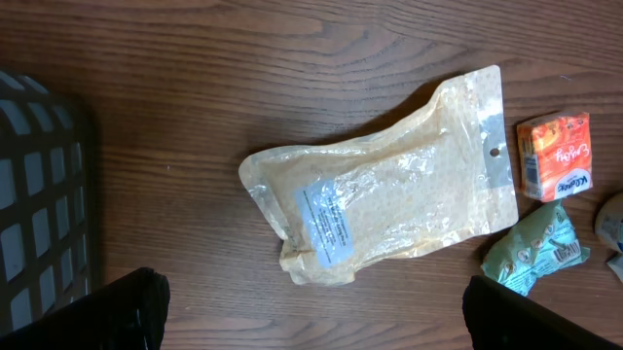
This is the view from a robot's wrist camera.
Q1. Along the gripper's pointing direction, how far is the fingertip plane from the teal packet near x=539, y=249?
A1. It's 16.4cm.

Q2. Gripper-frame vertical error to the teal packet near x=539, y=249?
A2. In gripper coordinates, the vertical correction needed to align with the teal packet near x=539, y=249 is 12.0cm down.

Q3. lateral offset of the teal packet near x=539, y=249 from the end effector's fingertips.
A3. For the teal packet near x=539, y=249: 21.4cm to the right.

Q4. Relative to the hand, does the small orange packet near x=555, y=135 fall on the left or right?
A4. right

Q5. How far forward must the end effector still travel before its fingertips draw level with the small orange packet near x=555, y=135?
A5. About 19.4cm.

